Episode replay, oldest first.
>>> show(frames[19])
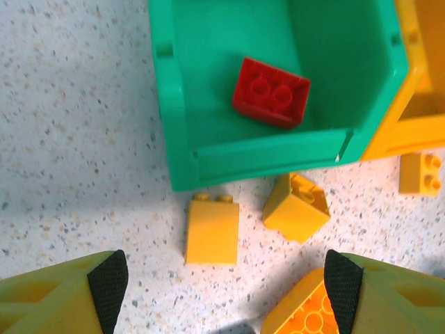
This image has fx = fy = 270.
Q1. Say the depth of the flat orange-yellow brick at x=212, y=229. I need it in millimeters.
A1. Roughly 166 mm from the viewpoint.

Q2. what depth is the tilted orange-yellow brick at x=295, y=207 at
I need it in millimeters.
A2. Around 166 mm.

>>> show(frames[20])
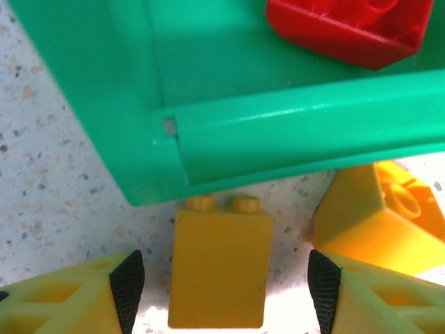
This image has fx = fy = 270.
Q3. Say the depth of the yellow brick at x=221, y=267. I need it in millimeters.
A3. It's 86 mm away.

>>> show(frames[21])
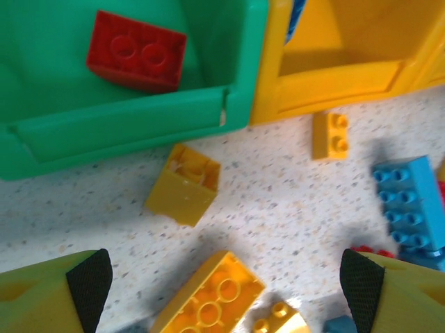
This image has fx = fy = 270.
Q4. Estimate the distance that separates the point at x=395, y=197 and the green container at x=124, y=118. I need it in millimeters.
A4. It's about 194 mm.

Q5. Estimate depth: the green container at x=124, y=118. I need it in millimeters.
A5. 123 mm from the camera.

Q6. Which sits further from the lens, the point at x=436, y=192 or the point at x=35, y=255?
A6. The farther one is the point at x=436, y=192.

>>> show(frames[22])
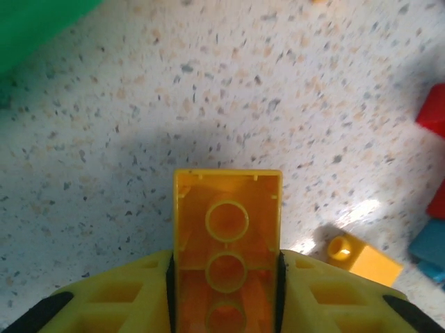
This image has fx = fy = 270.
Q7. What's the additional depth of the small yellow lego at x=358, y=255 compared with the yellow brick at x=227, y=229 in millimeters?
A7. About 24 mm.

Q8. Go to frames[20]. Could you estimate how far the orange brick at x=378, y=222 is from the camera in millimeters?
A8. The camera is 79 mm from the orange brick at x=378, y=222.

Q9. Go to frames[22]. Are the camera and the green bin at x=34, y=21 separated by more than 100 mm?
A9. No

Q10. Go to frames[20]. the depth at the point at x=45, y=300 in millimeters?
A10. I'd estimate 65 mm.

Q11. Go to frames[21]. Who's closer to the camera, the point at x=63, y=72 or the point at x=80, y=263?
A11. That would be the point at x=80, y=263.

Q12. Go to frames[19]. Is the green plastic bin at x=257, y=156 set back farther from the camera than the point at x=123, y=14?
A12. No

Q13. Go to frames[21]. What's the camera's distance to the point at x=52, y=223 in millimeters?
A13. Roughly 146 mm from the viewpoint.

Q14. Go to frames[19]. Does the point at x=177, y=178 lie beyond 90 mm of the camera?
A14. Yes

